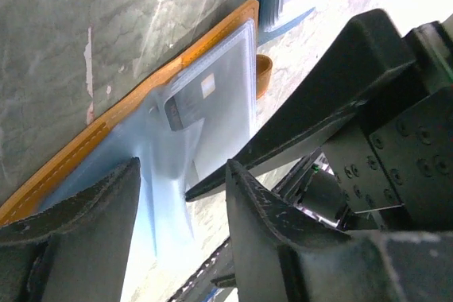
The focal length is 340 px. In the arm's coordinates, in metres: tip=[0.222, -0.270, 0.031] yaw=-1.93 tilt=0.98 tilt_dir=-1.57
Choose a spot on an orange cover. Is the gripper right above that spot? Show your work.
Orange cover: at (21, 204)
Going straight down, the gripper lands at: (151, 151)
Gap right in the picture ~ -0.057 m
Gap up in the picture ~ 0.011 m, ignoring height (the point only appears below the landing spot because of the viewpoint)
Picture right, in the arm's axes = (cos(yaw), sin(yaw)) = (cos(-1.93), sin(-1.93)) = (-0.352, -0.936)
Picture up, in the arm's axes = (-sin(yaw), cos(yaw)) = (0.936, -0.352)
Move = gap right * picture right + gap up * picture up = -0.057 * (-0.352, -0.936) + 0.011 * (0.936, -0.352) = (0.030, 0.049) m
New position = tip + move = (0.222, -0.270) + (0.030, 0.049) = (0.252, -0.221) m
Length of the move = sqrt(0.030**2 + 0.049**2) = 0.057 m
Lined up (within 0.02 m)? 0.057 >= 0.02, so no
